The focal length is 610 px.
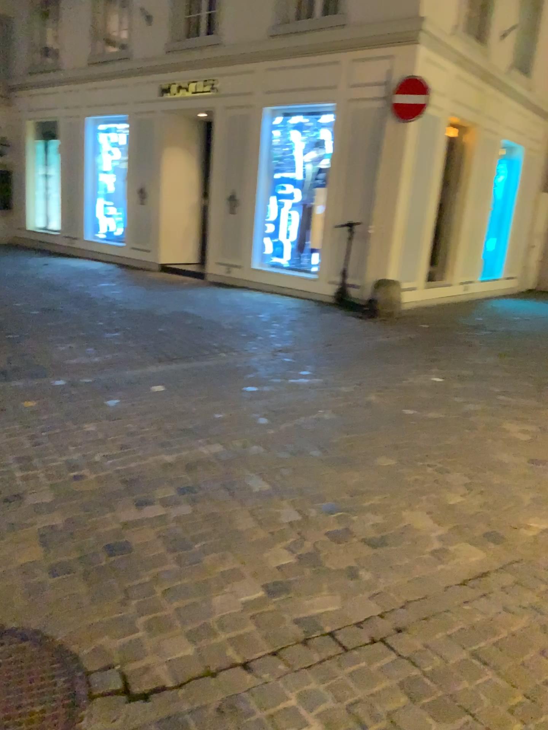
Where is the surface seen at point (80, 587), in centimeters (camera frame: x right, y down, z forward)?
(-68, 81, 213)

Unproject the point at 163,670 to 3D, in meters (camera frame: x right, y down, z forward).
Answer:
(-0.33, 0.93, 1.80)

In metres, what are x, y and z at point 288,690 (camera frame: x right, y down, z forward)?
(0.04, 0.96, 1.74)

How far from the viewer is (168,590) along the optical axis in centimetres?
214

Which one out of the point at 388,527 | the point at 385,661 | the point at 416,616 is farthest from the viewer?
the point at 388,527

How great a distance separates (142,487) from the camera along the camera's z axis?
2850 millimetres

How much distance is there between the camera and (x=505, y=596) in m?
2.27

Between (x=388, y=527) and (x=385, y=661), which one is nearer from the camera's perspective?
(x=385, y=661)

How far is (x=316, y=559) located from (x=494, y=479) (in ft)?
4.43

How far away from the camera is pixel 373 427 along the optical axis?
3885mm

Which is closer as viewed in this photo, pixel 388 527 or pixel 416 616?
pixel 416 616

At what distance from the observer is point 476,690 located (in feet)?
5.83

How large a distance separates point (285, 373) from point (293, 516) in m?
2.31

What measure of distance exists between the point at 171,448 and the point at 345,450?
990 mm

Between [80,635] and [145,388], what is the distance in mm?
2542

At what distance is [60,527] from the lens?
2465mm

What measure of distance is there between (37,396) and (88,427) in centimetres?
71

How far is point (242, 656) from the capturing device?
1885 mm

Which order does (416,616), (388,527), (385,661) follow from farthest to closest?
(388,527)
(416,616)
(385,661)

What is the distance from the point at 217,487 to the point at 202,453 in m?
0.41

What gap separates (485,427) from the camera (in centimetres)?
403

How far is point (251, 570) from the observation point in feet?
7.55

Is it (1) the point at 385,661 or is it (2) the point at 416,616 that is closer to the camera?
(1) the point at 385,661
